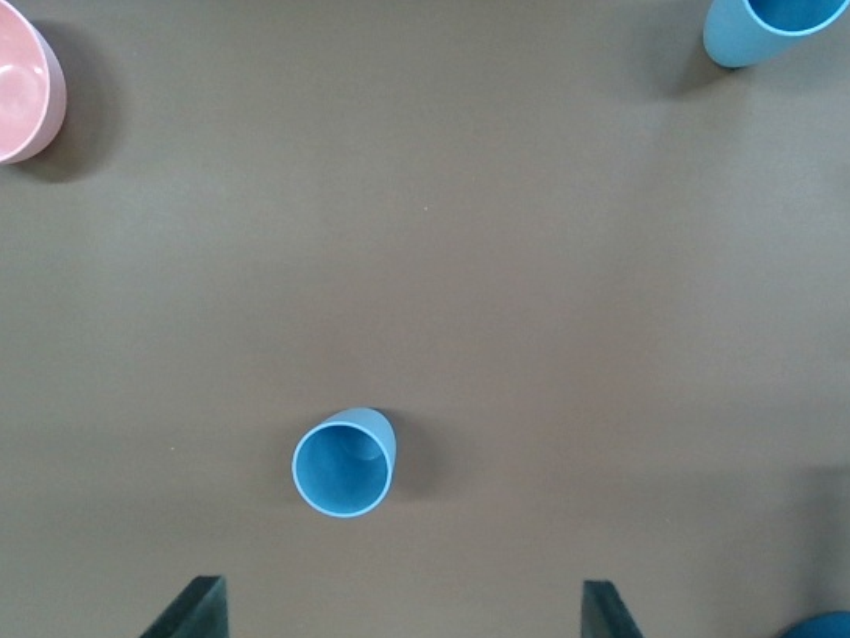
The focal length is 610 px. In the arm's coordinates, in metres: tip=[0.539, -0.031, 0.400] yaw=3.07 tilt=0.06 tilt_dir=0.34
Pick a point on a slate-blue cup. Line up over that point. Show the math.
Slate-blue cup: pixel (345, 464)
Going straight down, the gripper lands at: (457, 379)
Error right in the image ~ -0.103 m
Error up in the image ~ -0.074 m
Image right, in the arm's axes = (cos(yaw), sin(yaw)) = (cos(3.07), sin(3.07)) = (-0.997, 0.072)
Image up, in the arm's axes = (-sin(yaw), cos(yaw)) = (-0.072, -0.997)
Move = error right * image right + error up * image up = -0.103 * (-0.997, 0.072) + (-0.074) * (-0.072, -0.997) = (0.108, 0.066) m
Target = tip + move = (0.539, -0.031) + (0.108, 0.066) = (0.647, 0.035) m
Distance to move = sqrt(0.108**2 + 0.066**2) = 0.127 m
Lined up to begin with (within 0.02 m)? 0.127 >= 0.02, so no
